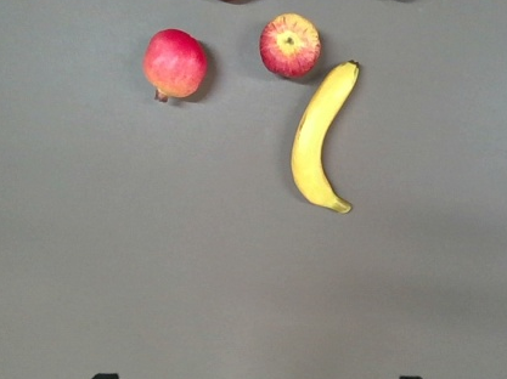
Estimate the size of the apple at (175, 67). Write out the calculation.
True size ≈ 7.9 cm
Edge pixels: (175, 29), (175, 97)
Size in the image = 97 − 29 = 68 px
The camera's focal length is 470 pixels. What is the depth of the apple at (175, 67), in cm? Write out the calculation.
Distance from the camera = focal length × true size ÷ size in the image = 470 × 7.9 ÷ 68 = 54.6 cm
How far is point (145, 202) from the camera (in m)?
0.658
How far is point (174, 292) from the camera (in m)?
0.680
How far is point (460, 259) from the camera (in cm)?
64.2
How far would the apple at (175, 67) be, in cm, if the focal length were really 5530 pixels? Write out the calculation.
Distance from the camera = focal length × true size ÷ size in the image = 5530 × 7.9 ÷ 68 = 642.5 cm
